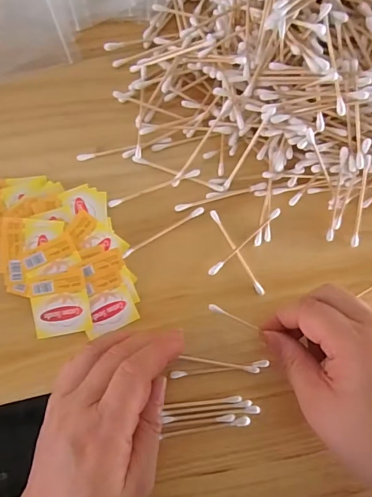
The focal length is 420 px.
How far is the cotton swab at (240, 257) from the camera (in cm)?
31.5
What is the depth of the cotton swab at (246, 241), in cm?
31.6
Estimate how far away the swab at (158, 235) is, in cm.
31.3
